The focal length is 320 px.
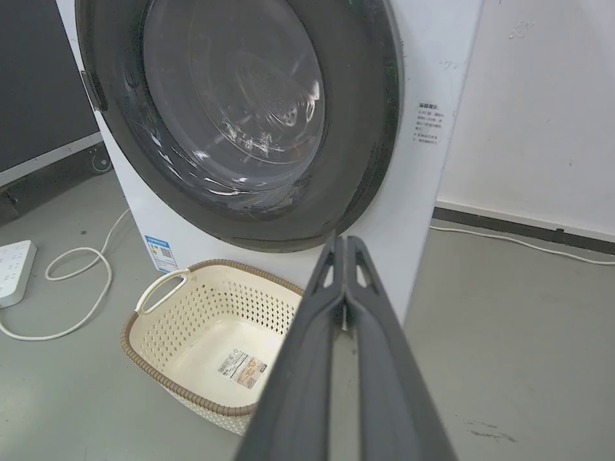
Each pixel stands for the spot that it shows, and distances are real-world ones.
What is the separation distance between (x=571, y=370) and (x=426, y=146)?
59.0 cm

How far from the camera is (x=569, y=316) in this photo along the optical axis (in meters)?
0.68

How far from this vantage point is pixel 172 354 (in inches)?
25.00

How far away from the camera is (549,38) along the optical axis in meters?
0.65

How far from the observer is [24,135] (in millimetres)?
1028

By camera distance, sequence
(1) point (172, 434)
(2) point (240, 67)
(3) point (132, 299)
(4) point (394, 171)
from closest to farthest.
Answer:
(4) point (394, 171)
(2) point (240, 67)
(1) point (172, 434)
(3) point (132, 299)

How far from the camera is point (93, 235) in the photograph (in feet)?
3.33

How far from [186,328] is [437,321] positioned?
54.4 cm

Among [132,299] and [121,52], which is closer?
[121,52]

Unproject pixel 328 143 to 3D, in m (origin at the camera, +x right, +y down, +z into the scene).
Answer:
(0.027, -0.111, 0.399)

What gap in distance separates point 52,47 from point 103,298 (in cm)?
84.9

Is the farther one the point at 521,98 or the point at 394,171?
the point at 521,98

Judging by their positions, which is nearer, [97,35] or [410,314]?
[97,35]

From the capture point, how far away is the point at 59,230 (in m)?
1.05

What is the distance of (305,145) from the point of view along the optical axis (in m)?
0.48

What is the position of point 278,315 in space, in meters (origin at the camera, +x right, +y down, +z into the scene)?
(-0.057, 0.174, 0.652)

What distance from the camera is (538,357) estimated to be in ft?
2.00

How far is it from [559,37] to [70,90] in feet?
4.82

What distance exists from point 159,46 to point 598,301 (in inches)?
42.57

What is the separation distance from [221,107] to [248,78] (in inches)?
2.93

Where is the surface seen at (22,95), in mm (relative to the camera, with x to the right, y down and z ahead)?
(-869, -414, 994)

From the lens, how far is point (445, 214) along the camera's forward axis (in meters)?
0.99

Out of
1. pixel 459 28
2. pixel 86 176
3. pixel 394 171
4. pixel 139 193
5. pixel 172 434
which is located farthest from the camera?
pixel 86 176
